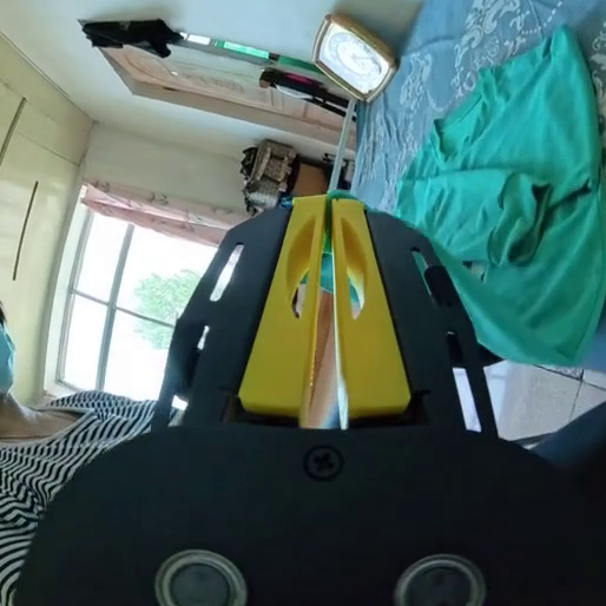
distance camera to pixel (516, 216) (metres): 0.44
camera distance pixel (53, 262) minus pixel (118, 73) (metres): 1.91
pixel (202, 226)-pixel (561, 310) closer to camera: pixel (561, 310)
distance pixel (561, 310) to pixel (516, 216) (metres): 0.18
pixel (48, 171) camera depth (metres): 3.50
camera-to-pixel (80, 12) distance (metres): 1.43
